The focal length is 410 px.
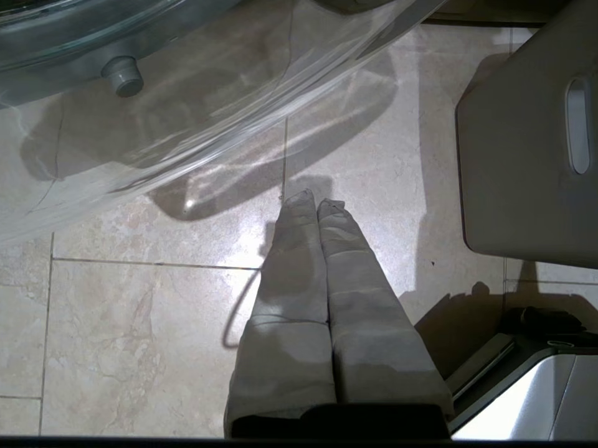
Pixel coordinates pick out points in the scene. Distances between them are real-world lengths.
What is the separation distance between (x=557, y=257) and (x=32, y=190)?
69.2cm

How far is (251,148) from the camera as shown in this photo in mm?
618

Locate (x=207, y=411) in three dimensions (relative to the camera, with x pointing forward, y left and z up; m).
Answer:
(0.603, 0.138, -0.284)

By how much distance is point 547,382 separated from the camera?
1.181 ft

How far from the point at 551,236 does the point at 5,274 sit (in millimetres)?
721

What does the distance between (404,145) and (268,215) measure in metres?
0.234

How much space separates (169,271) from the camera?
1.989 feet

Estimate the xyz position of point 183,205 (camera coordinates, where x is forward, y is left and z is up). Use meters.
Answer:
(0.610, 0.175, 0.028)

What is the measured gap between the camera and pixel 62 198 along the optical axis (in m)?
0.600

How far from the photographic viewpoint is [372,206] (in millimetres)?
625

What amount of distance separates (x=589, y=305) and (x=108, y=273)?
0.733 m

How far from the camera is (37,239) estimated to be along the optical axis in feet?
1.961

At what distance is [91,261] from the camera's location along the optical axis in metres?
0.600

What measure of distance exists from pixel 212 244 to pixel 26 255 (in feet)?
0.934

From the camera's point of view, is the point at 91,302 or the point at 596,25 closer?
the point at 596,25

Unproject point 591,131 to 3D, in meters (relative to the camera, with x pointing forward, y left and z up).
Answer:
(0.341, -0.237, 0.075)

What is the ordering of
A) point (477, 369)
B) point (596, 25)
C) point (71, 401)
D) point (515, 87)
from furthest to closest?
point (71, 401) → point (515, 87) → point (477, 369) → point (596, 25)

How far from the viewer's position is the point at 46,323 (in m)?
0.596

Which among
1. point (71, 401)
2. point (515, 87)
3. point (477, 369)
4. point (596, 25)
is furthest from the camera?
point (71, 401)

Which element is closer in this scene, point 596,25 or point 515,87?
point 596,25

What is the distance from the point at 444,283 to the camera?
24.67 inches

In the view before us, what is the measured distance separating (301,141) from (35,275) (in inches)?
17.84

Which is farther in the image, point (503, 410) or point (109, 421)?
point (109, 421)
